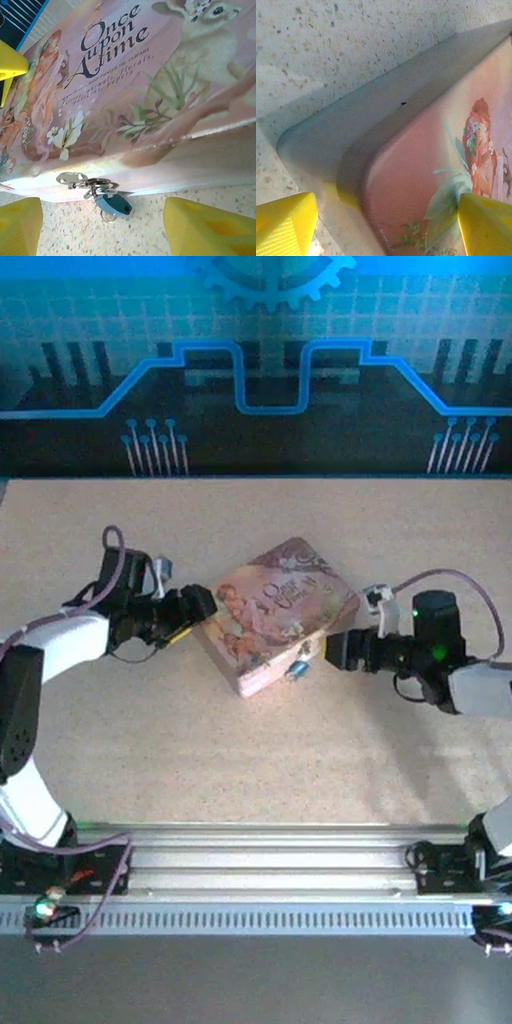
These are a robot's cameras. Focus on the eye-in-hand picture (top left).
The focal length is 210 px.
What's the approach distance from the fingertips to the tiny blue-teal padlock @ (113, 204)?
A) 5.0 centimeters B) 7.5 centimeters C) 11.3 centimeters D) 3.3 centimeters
A
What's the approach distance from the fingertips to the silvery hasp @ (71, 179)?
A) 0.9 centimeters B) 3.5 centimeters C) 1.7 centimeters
B
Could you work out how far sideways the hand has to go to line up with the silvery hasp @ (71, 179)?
Left: 1.9 centimeters.
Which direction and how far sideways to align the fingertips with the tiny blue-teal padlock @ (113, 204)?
Right: 0.9 centimeters.
